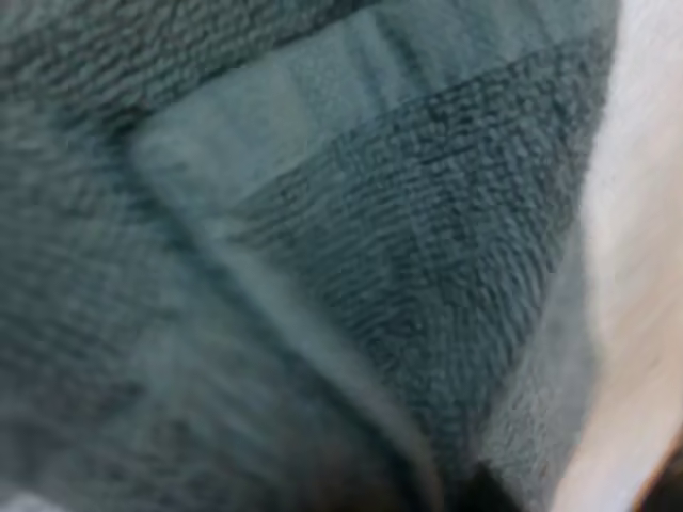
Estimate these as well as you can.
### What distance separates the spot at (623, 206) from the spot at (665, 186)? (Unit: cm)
3.2 cm

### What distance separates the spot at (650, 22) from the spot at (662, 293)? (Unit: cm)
11.0 cm

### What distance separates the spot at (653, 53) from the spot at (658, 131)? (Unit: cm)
2.8 cm

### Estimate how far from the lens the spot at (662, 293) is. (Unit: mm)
247 mm

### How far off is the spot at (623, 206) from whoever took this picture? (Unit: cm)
19.7 cm

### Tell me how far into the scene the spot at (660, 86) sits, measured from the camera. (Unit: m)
0.192 m

